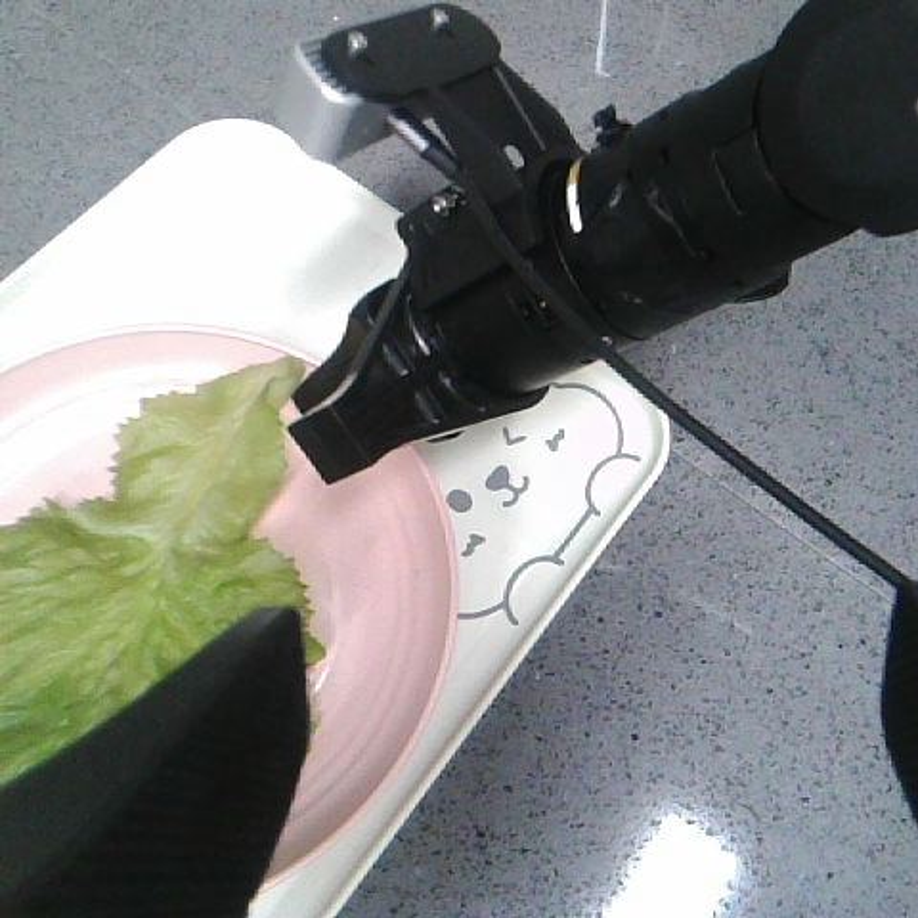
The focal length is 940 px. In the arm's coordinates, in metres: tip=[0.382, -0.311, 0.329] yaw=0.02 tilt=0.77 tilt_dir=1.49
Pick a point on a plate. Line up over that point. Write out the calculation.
Plate: pixel (368, 536)
Where the gripper would land: (506, 751)
Gap right in the picture ≈ -0.058 m
Gap up in the picture ≈ 0.081 m
Picture right, in the arm's axes = (cos(yaw), sin(yaw)) = (cos(0.02), sin(0.02)) = (1.000, 0.020)
Picture up, in the arm's axes = (-sin(yaw), cos(yaw)) = (-0.020, 1.000)
Move = gap right · picture right + gap up · picture up = -0.058 · (1.000, 0.020) + 0.081 · (-0.020, 1.000) = (-0.060, 0.080) m
New position = tip + move = (0.382, -0.311) + (-0.060, 0.080) = (0.322, -0.231) m
Length of the move = √((-0.060)² + 0.080²) = 0.100 m
Lined up before the move (within 0.02 m)? 0.100 ≥ 0.02, so no
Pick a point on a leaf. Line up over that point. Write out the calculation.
Leaf: pixel (125, 582)
Where the gripper would land: (506, 751)
Gap right in the picture ≈ -0.142 m
Gap up in the picture ≈ 0.058 m
Picture right, in the arm's axes = (cos(yaw), sin(yaw)) = (cos(0.02), sin(0.02)) = (1.000, 0.020)
Picture up, in the arm's axes = (-sin(yaw), cos(yaw)) = (-0.020, 1.000)
Move = gap right · picture right + gap up · picture up = -0.142 · (1.000, 0.020) + 0.058 · (-0.020, 1.000) = (-0.143, 0.055) m
New position = tip + move = (0.382, -0.311) + (-0.143, 0.055) = (0.239, -0.256) m
Length of the move = √((-0.143)² + 0.055²) = 0.153 m
Lined up before the move (within 0.02 m)? 0.153 ≥ 0.02, so no
